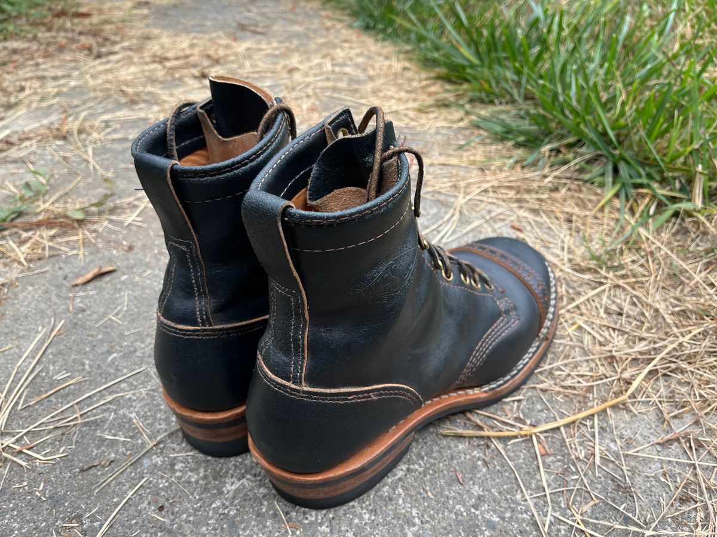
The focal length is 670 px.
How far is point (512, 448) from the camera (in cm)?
48.6
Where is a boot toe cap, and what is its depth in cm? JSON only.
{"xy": [519, 267], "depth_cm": 55.5}
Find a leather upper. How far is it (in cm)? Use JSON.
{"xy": [368, 304], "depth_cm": 38.2}
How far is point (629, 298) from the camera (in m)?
0.62
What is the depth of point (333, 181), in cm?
39.3
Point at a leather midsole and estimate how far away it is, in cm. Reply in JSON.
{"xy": [404, 426], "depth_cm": 45.6}
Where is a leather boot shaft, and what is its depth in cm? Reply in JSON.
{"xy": [209, 241], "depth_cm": 40.7}
